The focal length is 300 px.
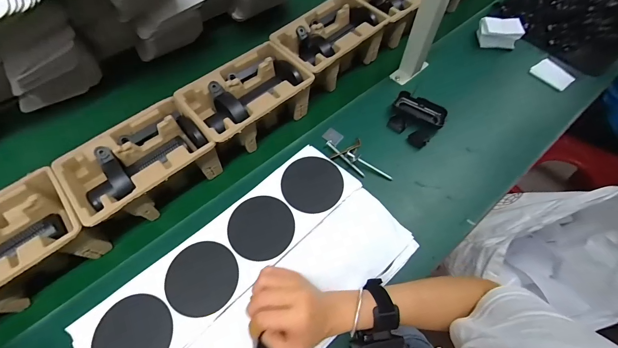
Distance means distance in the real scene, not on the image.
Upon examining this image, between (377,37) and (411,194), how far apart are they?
1.157 ft

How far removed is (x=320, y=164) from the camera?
470 millimetres

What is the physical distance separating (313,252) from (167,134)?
33.3cm

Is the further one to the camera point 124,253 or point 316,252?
point 124,253

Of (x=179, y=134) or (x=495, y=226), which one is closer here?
(x=179, y=134)

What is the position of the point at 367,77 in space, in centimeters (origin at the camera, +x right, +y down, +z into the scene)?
(13.6, -22.5, 69.0)

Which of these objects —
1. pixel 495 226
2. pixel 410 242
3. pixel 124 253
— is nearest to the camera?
pixel 410 242

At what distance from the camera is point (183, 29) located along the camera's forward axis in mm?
707

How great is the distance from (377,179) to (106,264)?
0.505 m

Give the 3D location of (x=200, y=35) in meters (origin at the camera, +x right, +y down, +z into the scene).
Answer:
(-0.273, -0.348, 0.743)

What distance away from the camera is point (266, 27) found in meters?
0.818

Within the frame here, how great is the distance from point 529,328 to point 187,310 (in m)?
0.377

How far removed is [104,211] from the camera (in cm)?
43.8

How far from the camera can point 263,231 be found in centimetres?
42.8

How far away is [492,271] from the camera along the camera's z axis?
609mm

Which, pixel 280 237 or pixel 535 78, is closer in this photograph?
pixel 280 237

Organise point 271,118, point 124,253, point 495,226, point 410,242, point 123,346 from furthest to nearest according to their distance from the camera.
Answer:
1. point 495,226
2. point 271,118
3. point 124,253
4. point 410,242
5. point 123,346

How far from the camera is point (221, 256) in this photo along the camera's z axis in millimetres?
410

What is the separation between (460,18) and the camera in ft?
2.948

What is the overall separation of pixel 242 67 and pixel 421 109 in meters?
0.374

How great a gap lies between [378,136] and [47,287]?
2.091 ft

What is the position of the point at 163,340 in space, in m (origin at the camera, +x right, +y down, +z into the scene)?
(-0.177, 0.202, 0.361)

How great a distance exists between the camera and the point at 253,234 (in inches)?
16.77
